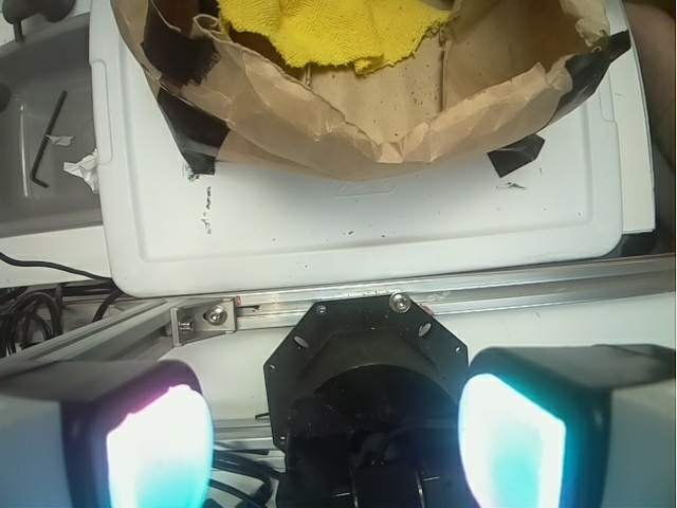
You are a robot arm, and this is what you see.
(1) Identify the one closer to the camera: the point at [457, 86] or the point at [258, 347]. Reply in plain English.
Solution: For the point at [457, 86] versus the point at [258, 347], closer to the camera is the point at [457, 86].
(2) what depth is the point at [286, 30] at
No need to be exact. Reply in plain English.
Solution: Along the camera's viewing axis, the point at [286, 30] is 25 cm out.
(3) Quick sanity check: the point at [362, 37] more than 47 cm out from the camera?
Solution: No.
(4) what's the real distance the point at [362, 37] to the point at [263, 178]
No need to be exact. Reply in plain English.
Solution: The point at [362, 37] and the point at [263, 178] sit about 13 cm from each other.
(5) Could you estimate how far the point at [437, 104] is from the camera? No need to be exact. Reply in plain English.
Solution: The photo places the point at [437, 104] at a depth of 26 cm.
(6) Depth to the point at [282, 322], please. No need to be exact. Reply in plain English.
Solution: The depth of the point at [282, 322] is 28 cm.
